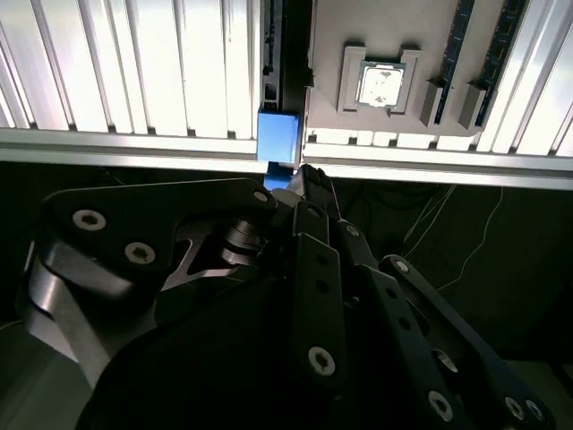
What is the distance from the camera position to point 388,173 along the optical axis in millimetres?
366

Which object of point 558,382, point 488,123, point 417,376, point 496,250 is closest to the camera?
point 417,376

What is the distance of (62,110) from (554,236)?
173.3 centimetres

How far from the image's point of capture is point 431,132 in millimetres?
334

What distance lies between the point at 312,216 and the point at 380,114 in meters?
0.24

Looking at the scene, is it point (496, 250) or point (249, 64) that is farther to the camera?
point (496, 250)

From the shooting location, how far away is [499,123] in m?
0.33

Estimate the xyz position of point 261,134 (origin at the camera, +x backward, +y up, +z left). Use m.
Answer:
(-0.183, 0.040, 0.012)

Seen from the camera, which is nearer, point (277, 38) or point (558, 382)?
point (277, 38)

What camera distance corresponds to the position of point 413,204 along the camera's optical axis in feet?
4.46

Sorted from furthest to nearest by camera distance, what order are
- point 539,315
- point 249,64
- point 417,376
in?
point 539,315, point 249,64, point 417,376

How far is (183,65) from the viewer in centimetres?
31.6

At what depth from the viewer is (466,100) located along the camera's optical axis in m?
0.31

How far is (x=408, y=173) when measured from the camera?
1.199 ft

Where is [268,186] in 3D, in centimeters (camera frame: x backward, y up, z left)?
(-19.2, 1.4, 0.9)

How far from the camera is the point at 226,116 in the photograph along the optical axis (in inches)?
13.40

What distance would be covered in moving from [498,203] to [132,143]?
1400mm

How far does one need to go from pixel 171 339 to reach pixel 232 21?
29.8 cm

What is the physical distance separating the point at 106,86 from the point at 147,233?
1.016 feet

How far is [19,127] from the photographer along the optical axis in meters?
0.35

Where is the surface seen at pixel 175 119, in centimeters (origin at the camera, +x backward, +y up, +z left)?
(-34.3, 9.1, 10.6)

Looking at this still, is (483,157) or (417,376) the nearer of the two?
(417,376)

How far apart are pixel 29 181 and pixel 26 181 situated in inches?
0.42
